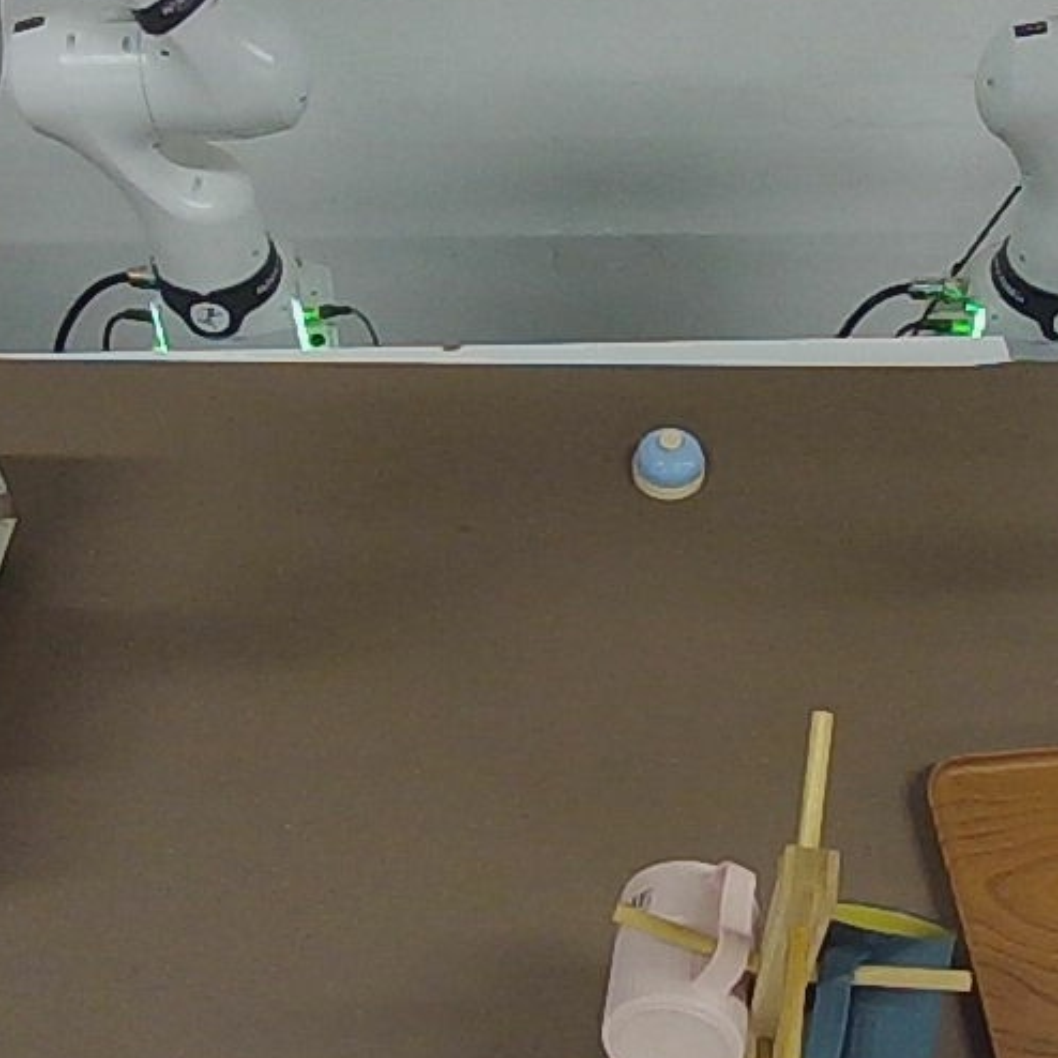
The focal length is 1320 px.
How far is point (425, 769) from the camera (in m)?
0.990
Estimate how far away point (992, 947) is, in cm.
90.7
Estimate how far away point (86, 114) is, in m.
1.101
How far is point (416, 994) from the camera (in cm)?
89.0
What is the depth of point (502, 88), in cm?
169.3
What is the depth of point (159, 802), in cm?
97.1
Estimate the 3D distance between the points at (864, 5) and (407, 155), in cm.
61.8
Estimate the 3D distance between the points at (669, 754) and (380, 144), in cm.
111.6
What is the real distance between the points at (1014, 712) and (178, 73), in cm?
84.6
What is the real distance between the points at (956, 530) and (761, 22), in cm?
83.1
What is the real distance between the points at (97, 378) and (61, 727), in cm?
37.9
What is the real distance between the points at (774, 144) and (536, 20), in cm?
35.8
